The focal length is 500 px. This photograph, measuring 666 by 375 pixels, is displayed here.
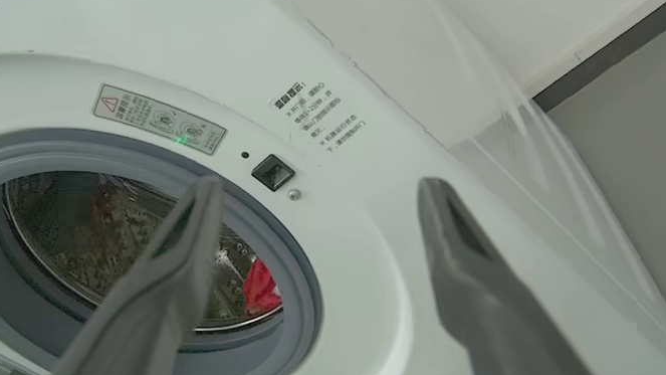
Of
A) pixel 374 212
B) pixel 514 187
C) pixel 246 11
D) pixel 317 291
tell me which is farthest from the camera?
pixel 317 291

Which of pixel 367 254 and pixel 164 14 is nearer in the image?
pixel 164 14

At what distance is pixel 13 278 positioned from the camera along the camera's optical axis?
19.41 inches

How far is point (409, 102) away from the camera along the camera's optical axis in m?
0.30

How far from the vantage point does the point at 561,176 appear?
1.795ft

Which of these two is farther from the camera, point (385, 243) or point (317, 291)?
point (317, 291)

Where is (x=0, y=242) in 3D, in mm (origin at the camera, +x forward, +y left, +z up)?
(476, 331, -55)

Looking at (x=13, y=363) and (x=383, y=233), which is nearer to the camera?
(x=383, y=233)

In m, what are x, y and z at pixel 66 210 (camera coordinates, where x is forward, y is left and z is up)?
(0.675, 0.372, -0.032)

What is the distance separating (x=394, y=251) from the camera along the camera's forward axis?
34.2cm

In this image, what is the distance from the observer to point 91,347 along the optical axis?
2.77 inches

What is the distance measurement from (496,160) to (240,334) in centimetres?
35.7

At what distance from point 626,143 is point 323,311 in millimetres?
578

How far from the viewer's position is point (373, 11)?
36.8cm

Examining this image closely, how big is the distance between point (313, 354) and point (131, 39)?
32.4 centimetres

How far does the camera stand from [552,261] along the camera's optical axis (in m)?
0.34

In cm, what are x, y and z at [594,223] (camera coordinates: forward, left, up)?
(52.9, -27.4, -3.7)

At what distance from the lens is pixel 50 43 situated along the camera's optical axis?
262 millimetres

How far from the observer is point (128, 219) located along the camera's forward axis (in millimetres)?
807

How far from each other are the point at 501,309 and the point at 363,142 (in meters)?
0.22

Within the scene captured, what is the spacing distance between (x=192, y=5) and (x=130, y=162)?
0.14m

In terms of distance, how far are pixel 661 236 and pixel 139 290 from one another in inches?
27.68

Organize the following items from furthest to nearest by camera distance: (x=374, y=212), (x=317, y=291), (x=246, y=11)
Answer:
(x=317, y=291) > (x=374, y=212) > (x=246, y=11)
